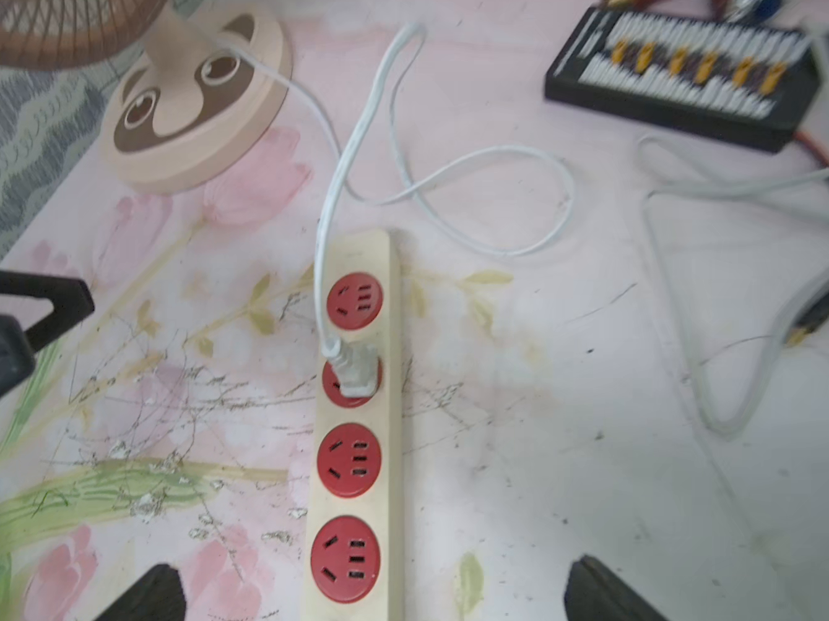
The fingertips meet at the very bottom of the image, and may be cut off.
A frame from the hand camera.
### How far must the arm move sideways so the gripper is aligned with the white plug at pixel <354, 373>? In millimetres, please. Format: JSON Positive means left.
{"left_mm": 9}

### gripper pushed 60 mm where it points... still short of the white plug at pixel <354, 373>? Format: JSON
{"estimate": true}

